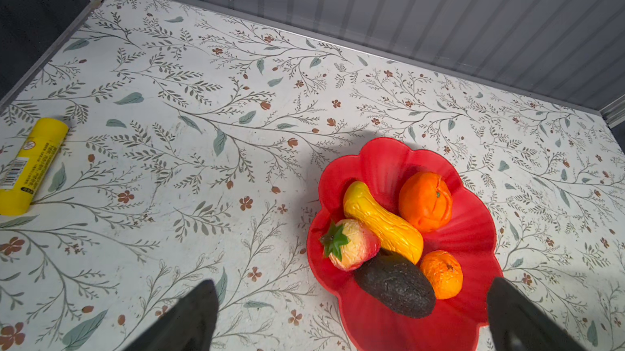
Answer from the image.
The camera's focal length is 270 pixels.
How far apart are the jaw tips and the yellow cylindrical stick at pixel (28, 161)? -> Something like 37.6 centimeters.
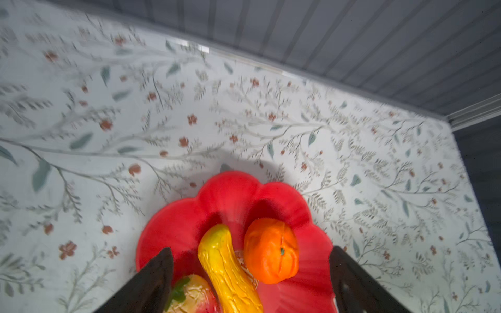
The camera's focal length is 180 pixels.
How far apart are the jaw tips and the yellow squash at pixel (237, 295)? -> Something like 14.2 centimeters.
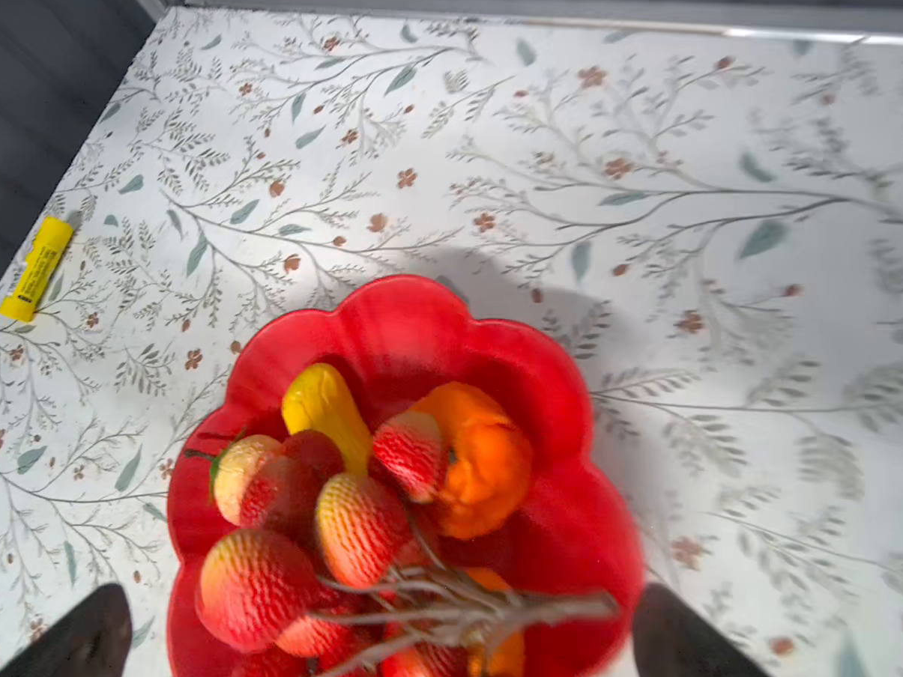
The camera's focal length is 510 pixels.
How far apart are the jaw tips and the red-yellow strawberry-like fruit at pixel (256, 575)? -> Something like 9.7 centimeters.
